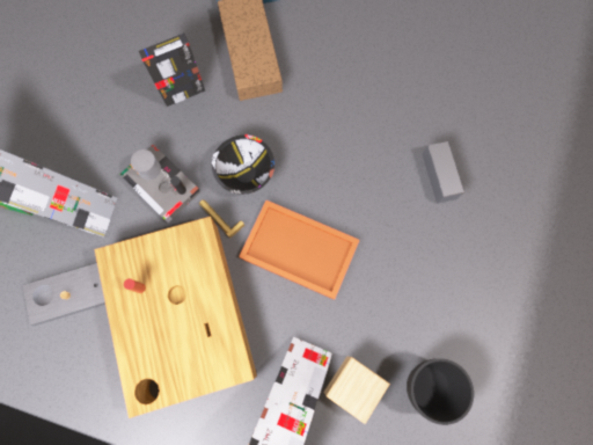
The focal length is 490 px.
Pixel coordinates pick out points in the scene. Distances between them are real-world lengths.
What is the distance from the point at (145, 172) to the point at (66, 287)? Roughly 7.1 inches.
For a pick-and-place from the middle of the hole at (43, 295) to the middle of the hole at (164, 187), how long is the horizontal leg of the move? Roughly 8.1 inches.
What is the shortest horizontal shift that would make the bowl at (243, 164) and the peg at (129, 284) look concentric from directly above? Roughly 7.9 inches.
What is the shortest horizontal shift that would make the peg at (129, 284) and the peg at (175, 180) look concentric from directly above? Roughly 5.5 inches.
